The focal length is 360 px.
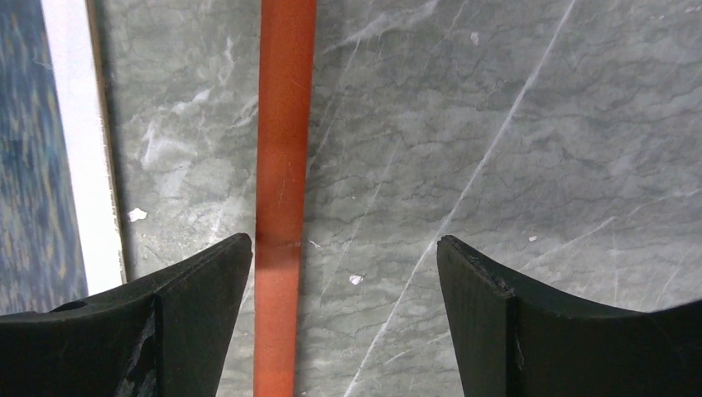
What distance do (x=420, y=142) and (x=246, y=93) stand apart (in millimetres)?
83

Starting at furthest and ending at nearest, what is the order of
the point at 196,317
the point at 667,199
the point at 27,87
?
the point at 667,199, the point at 27,87, the point at 196,317

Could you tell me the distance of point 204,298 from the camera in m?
0.104

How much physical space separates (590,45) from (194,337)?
201 millimetres

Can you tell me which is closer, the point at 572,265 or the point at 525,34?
the point at 525,34

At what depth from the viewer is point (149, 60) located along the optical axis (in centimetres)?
15.2

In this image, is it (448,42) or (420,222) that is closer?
(448,42)

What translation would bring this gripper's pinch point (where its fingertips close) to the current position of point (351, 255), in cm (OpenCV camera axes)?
(0.3, 1.2, 3.7)

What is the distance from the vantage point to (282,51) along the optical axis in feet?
0.492

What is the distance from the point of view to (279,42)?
149 mm

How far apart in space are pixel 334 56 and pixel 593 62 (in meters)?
0.123

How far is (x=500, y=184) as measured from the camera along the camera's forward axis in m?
0.182

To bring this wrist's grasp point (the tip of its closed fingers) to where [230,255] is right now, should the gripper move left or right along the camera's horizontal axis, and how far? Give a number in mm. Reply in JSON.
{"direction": "left", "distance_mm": 38}

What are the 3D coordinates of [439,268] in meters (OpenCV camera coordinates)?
(0.032, 0.028, 0.141)

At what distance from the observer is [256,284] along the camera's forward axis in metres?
0.176

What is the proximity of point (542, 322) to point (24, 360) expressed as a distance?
0.082 m

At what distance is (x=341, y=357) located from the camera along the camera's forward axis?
20.5 cm

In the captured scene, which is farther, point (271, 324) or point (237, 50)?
point (271, 324)

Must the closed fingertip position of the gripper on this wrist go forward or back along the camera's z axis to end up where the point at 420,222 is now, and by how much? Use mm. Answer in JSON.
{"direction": "forward", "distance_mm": 35}

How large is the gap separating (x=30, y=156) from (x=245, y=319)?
0.405ft

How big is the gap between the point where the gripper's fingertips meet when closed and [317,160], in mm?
44

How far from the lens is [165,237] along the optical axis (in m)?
0.175

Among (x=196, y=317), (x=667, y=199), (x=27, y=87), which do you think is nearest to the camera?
(x=196, y=317)

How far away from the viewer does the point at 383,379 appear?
0.695 feet

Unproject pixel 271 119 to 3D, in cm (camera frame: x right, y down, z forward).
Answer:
(-3.7, -3.4, 15.7)

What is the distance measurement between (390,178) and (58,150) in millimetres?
149

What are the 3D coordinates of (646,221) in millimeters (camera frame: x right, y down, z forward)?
(160, 13, 197)
